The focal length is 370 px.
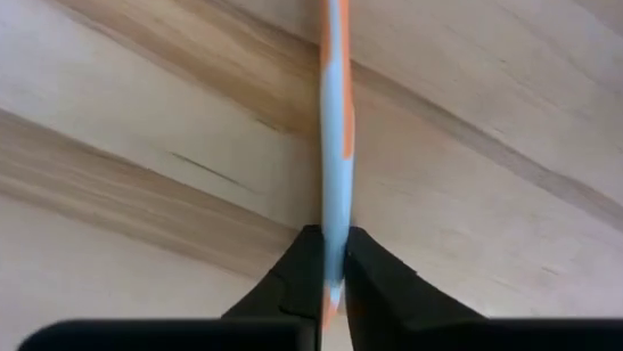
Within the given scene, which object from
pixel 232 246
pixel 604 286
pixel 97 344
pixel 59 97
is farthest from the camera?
pixel 604 286

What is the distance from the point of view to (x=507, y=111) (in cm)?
9.5

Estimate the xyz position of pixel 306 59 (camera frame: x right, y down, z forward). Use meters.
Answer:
(-0.001, -0.026, 0.083)

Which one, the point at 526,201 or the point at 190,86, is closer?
the point at 190,86

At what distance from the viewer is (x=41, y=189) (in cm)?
8.7

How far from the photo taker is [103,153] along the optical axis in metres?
0.086

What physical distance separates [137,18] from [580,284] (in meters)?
0.149

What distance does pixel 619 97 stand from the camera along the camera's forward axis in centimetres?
9.7

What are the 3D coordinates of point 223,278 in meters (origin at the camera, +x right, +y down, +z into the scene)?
(-0.025, 0.029, 0.104)

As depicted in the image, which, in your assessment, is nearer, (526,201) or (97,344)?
(97,344)

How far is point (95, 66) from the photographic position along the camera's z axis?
0.256 ft

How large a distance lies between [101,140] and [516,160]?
106 millimetres

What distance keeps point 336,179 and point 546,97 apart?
5.7 cm

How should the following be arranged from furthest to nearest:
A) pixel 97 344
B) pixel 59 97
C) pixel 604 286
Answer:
pixel 604 286 → pixel 59 97 → pixel 97 344

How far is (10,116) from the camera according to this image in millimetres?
80

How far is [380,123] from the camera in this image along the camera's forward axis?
92mm

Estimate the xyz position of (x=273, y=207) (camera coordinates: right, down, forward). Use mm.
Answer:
(-10, 9, 97)

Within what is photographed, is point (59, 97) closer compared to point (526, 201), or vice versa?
point (59, 97)

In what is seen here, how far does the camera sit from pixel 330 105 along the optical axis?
0.282ft

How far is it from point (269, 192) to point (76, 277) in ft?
0.192

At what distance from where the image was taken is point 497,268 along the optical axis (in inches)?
4.52

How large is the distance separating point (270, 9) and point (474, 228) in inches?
3.19

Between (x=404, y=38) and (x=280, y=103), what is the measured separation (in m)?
0.032
